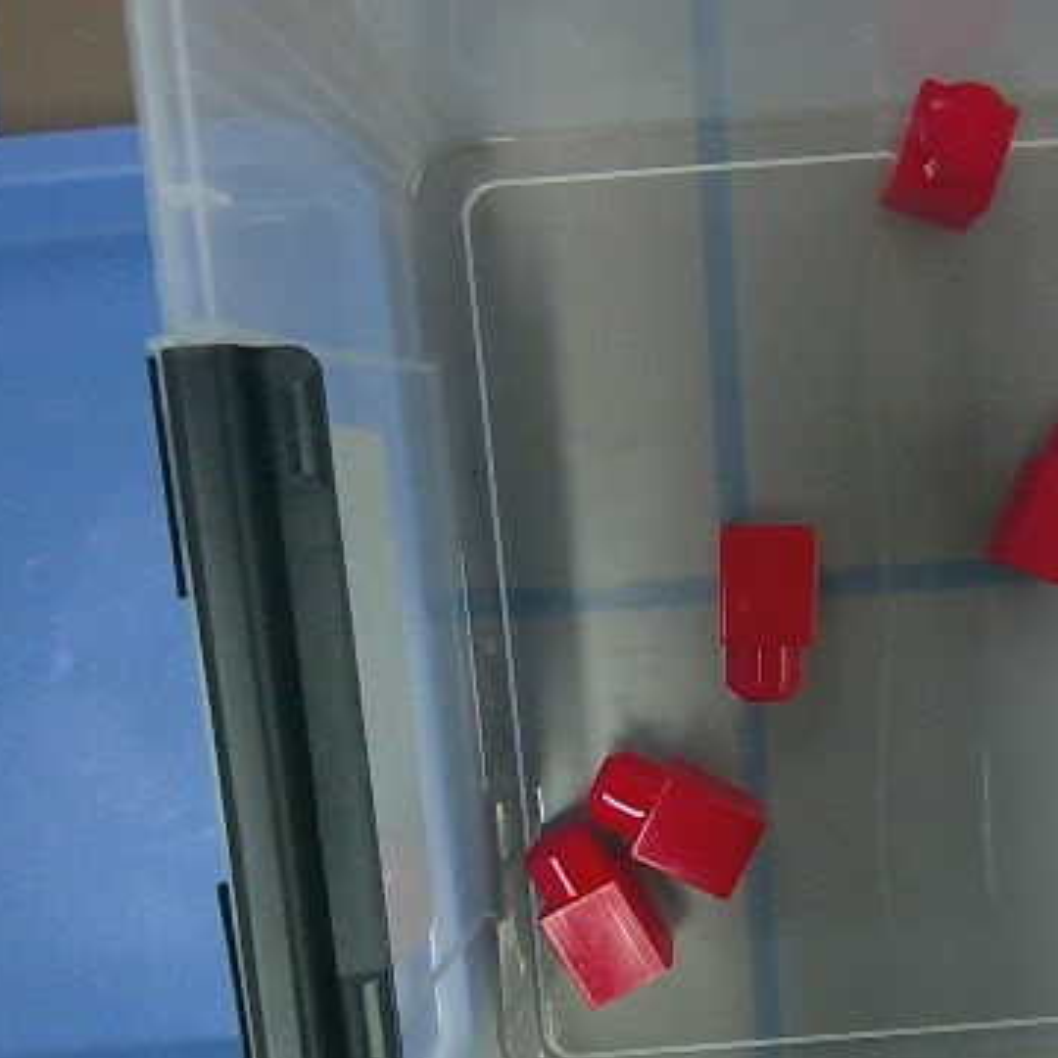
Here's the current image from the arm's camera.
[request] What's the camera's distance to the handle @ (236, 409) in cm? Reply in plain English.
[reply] 28.8 cm.
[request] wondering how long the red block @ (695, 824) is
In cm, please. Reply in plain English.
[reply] around 5.5 cm
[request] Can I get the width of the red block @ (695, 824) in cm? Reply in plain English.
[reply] Just about 3.3 cm.
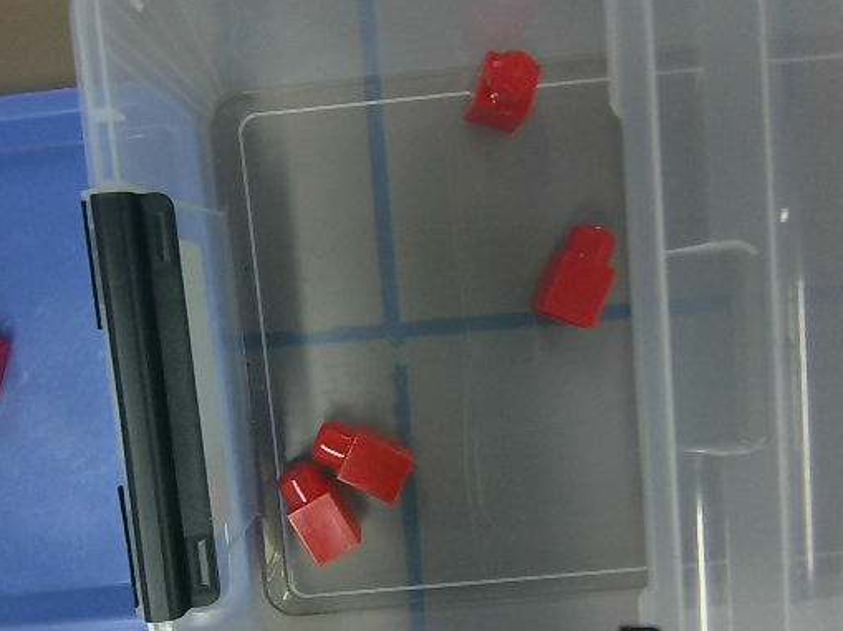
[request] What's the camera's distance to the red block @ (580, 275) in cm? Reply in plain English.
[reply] 42.9 cm.
